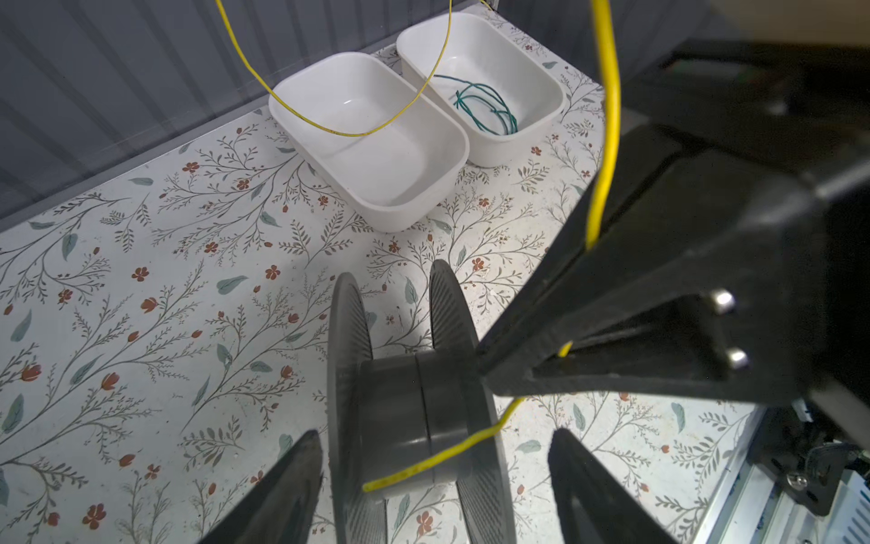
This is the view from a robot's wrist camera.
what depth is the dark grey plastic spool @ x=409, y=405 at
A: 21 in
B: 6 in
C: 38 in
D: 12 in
B
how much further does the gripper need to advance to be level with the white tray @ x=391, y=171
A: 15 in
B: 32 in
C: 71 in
A
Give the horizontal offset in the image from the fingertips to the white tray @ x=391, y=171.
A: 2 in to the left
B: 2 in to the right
A
